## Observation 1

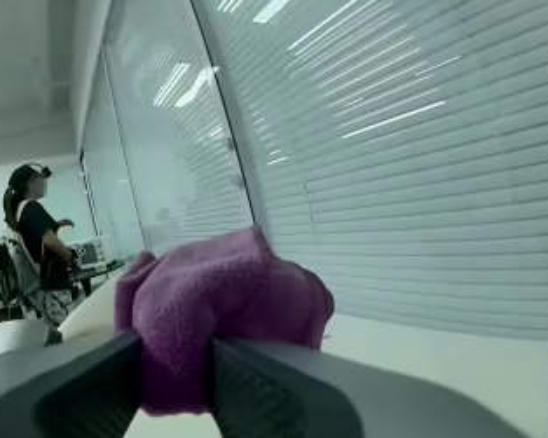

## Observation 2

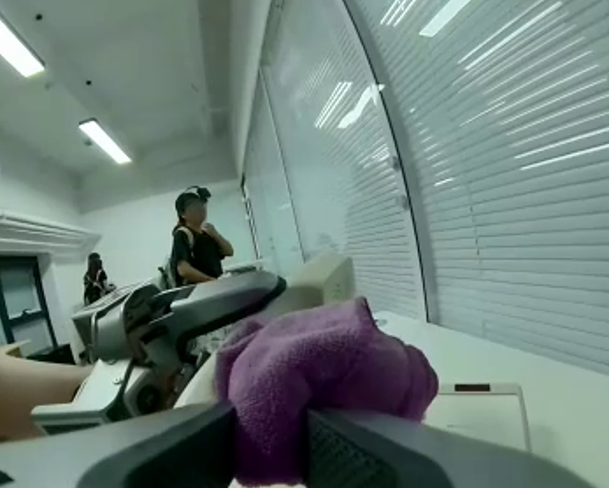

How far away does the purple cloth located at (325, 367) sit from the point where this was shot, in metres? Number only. 0.10
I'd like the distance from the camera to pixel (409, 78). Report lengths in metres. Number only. 0.59
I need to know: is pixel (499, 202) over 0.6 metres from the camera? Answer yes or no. No.
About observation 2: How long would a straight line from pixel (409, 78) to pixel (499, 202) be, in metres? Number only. 0.37
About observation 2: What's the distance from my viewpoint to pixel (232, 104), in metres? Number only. 3.42
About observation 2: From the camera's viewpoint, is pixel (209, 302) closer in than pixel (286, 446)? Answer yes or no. No.
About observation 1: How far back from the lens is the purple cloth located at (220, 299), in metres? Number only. 0.11
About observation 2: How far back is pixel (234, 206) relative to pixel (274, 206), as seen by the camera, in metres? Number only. 2.28
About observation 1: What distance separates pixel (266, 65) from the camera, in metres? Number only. 0.55
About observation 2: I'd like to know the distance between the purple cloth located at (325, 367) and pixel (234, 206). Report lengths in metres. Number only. 4.74
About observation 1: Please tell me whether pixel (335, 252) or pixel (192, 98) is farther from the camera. pixel (192, 98)
